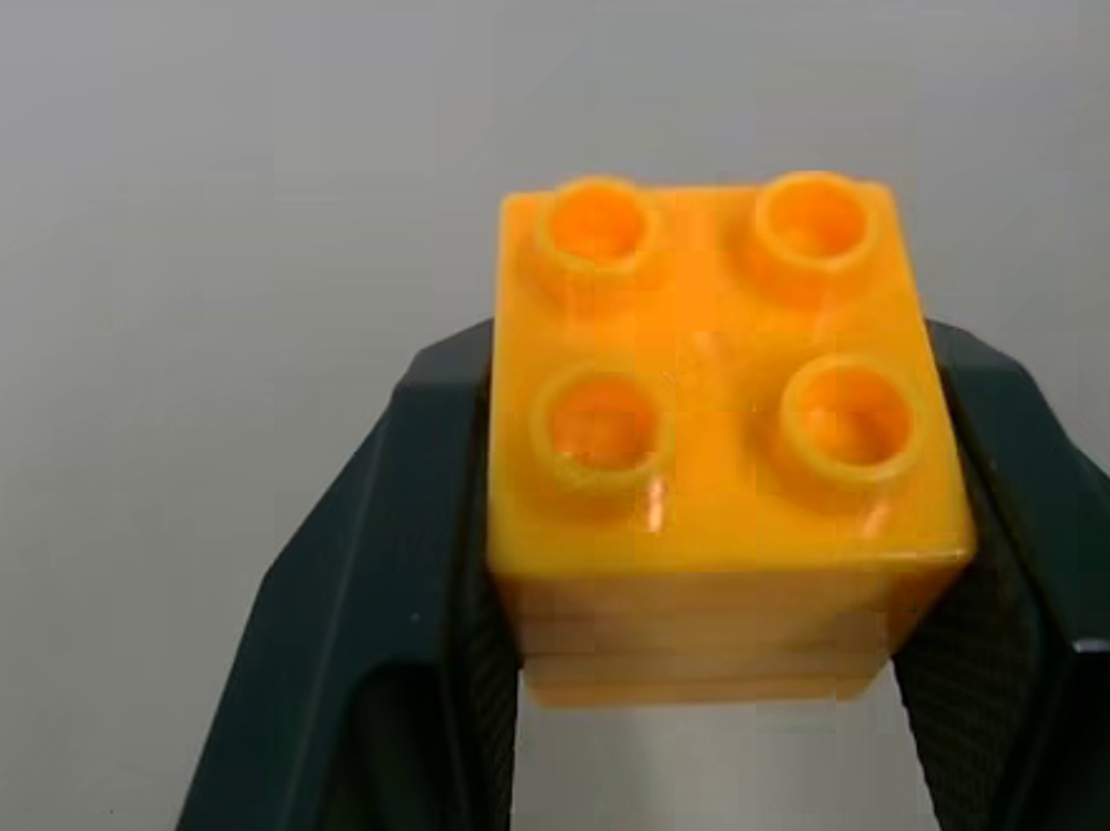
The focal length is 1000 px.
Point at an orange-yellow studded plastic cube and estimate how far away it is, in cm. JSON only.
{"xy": [732, 510], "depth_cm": 6.6}
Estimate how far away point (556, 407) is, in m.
0.07
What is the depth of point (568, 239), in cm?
7.6
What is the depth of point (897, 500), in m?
0.07
